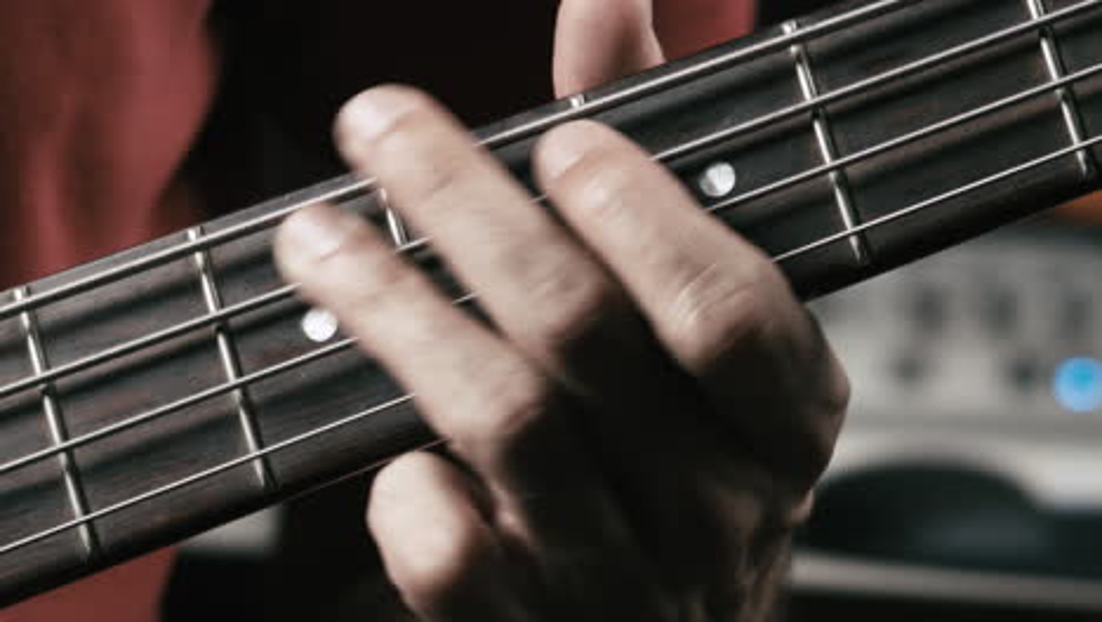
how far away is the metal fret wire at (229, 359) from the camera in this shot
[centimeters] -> around 35.7 centimeters
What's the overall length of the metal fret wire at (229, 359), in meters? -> around 0.053 meters
